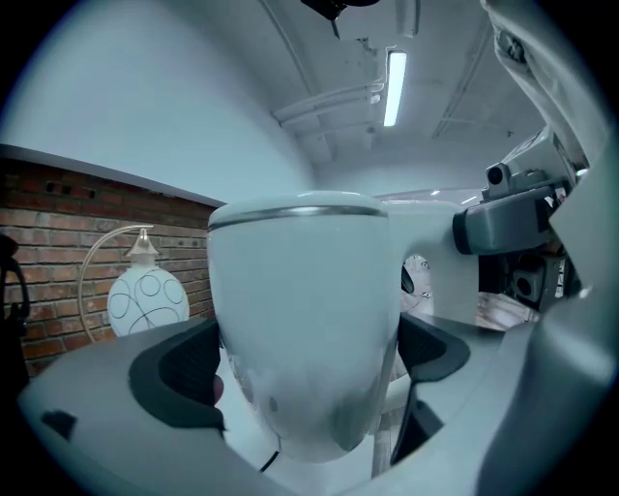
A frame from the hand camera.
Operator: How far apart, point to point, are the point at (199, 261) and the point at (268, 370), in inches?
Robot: 34.0 inches.
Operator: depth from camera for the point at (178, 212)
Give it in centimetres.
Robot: 58.4 centimetres.
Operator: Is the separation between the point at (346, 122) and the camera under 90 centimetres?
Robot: No.
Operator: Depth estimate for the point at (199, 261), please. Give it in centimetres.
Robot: 69.6 centimetres.
